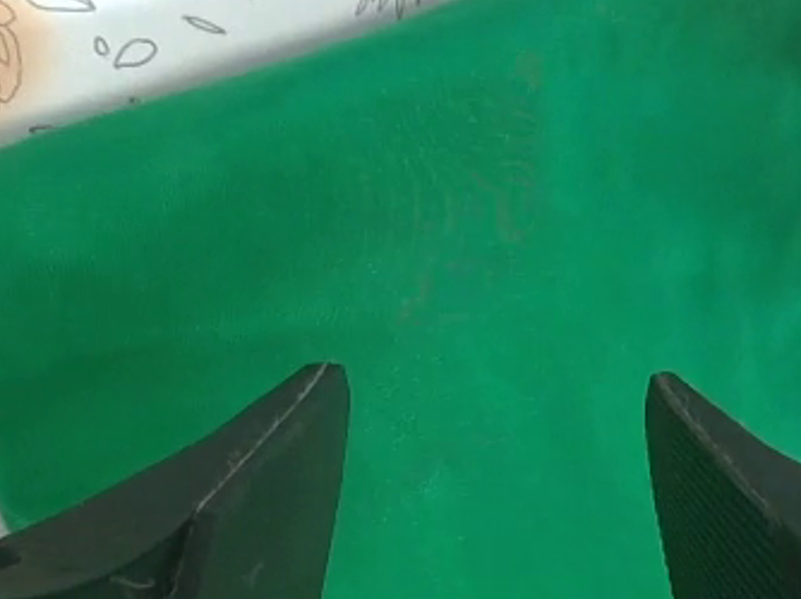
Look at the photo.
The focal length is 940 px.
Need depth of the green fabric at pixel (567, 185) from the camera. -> 21.2 cm
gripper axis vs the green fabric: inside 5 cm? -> Yes
